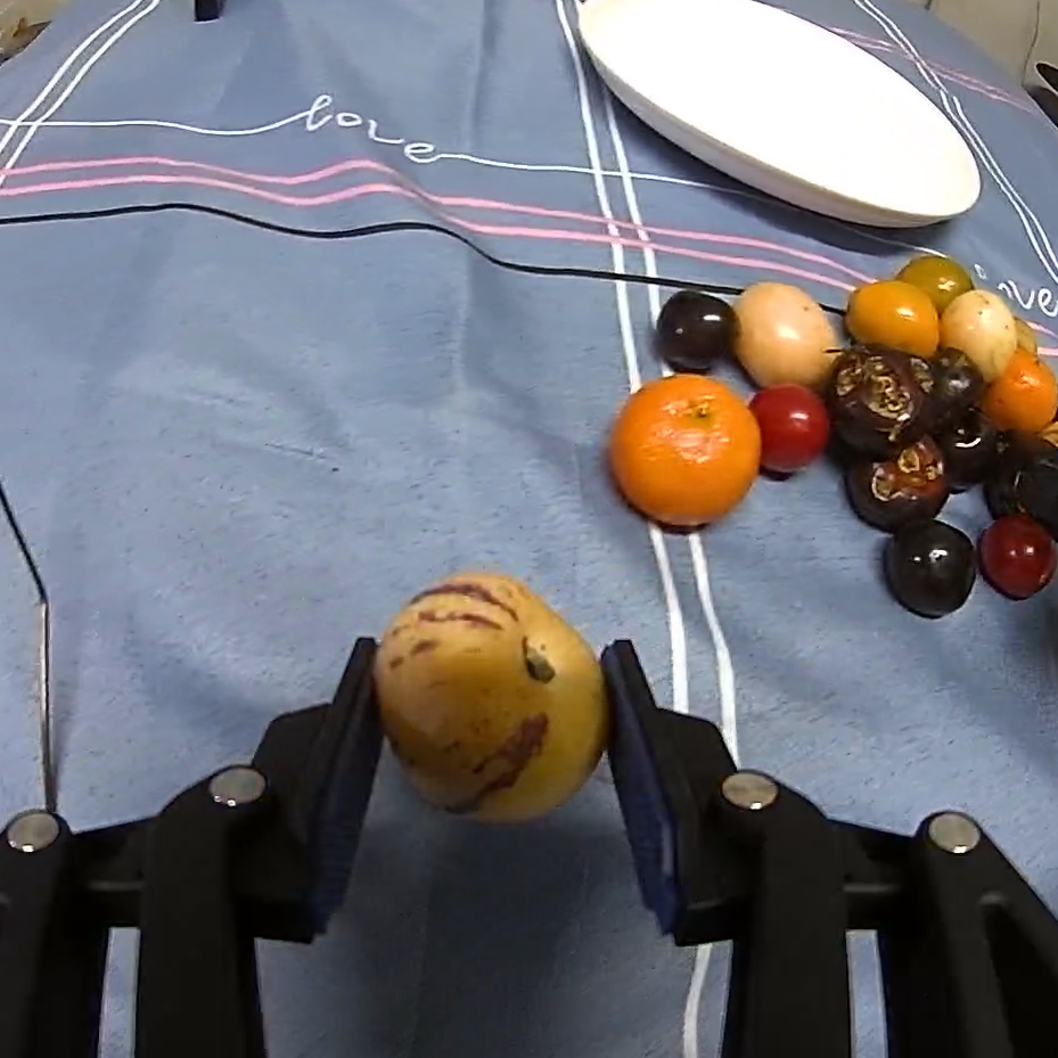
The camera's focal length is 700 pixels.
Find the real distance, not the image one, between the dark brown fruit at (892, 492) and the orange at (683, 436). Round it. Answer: 9 cm.
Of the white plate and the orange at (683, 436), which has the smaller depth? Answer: The orange.
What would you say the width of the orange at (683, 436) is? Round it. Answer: 4 cm.
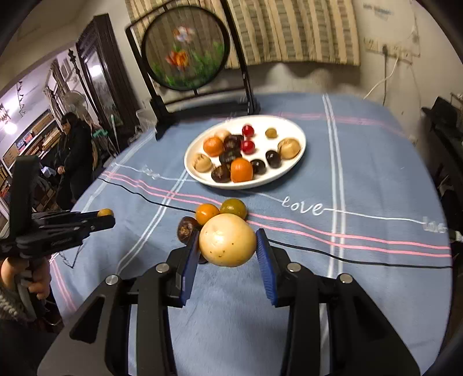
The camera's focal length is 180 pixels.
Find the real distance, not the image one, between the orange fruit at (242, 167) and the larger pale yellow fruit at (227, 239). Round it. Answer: 19 cm.
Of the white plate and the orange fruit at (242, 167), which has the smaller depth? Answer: The orange fruit.
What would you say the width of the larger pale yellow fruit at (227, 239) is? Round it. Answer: 4 cm.
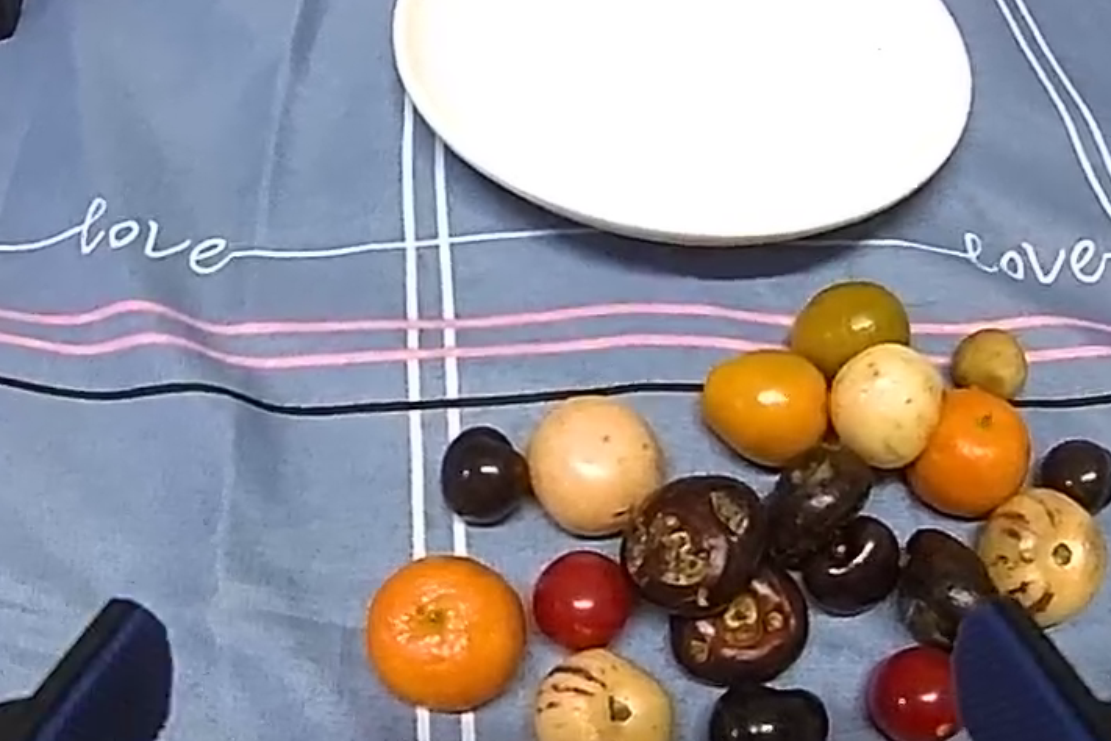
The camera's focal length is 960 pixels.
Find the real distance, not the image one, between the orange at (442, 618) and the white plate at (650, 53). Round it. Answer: 28 cm.
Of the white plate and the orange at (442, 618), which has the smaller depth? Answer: The orange.
